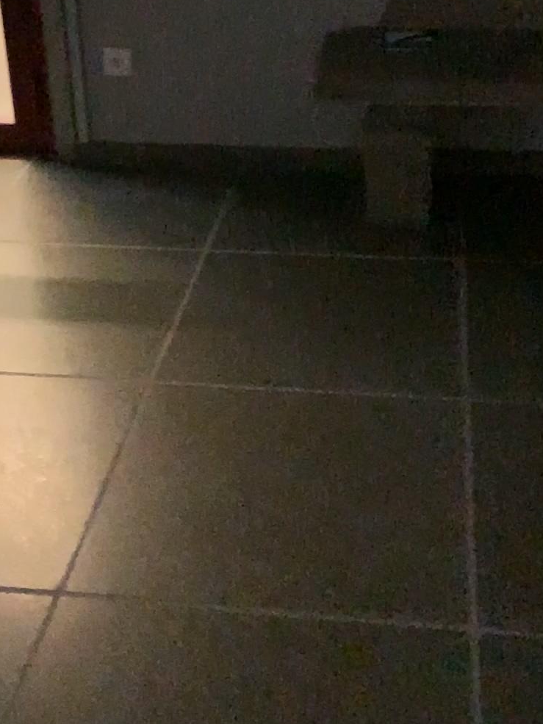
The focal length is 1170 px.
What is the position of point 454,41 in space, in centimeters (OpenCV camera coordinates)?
(50, -87, 313)

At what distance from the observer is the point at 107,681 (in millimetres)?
1842

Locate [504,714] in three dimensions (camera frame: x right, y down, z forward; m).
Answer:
(0.34, 0.52, 1.77)

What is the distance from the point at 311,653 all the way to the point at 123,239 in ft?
5.34

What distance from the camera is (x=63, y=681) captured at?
1844 millimetres

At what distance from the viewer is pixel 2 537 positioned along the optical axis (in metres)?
2.14

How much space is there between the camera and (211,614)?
1.97 m

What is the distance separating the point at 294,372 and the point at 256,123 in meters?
1.27

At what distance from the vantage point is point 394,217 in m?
3.22

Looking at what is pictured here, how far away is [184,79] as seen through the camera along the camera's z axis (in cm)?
358

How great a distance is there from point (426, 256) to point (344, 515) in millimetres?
1089

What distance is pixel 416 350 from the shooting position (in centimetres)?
267

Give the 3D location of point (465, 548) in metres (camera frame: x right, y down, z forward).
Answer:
(0.34, 0.33, 2.09)

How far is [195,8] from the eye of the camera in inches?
136

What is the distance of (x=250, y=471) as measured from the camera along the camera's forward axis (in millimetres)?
2305
